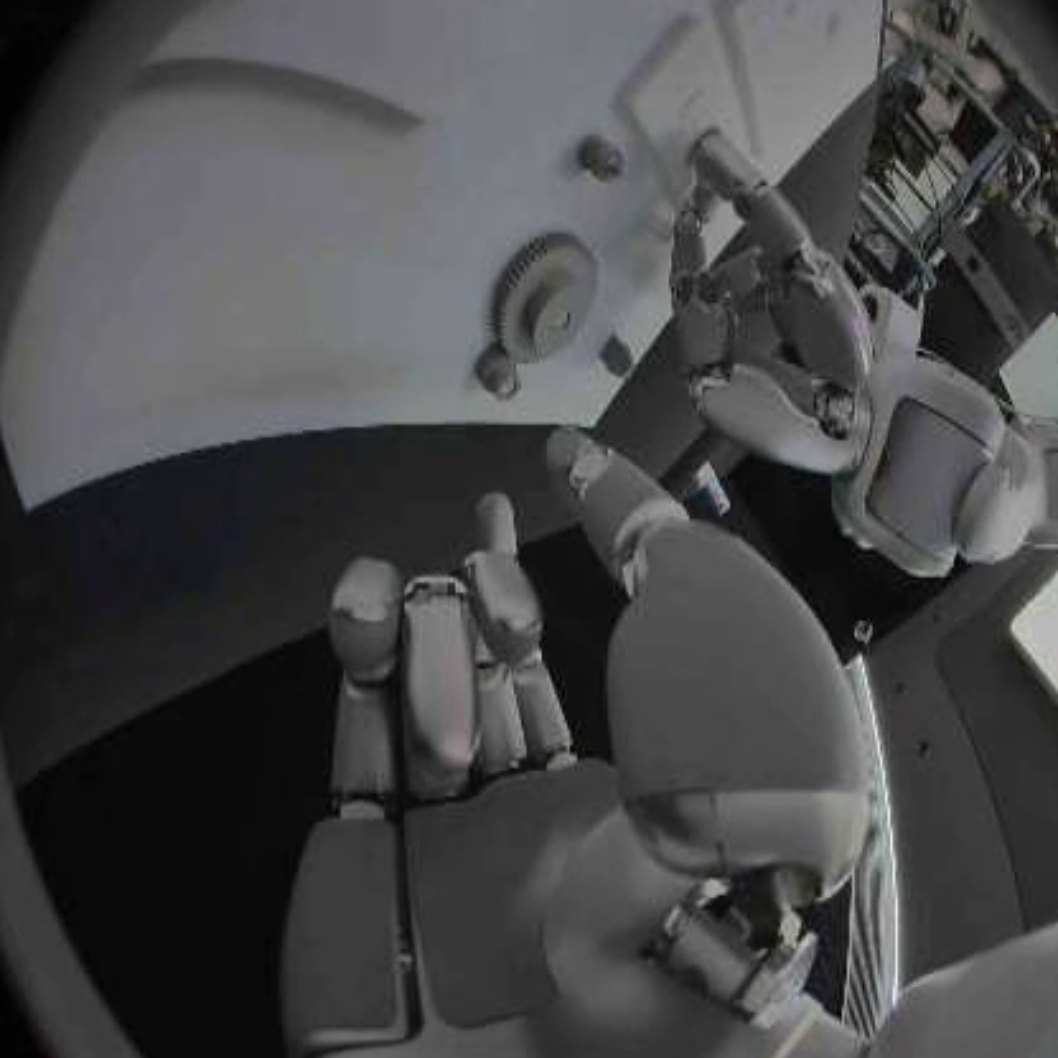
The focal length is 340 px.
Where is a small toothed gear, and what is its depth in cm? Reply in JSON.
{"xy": [542, 298], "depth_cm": 14.1}
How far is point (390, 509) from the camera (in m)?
0.213
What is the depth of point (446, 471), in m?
0.228
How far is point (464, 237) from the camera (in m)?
0.109
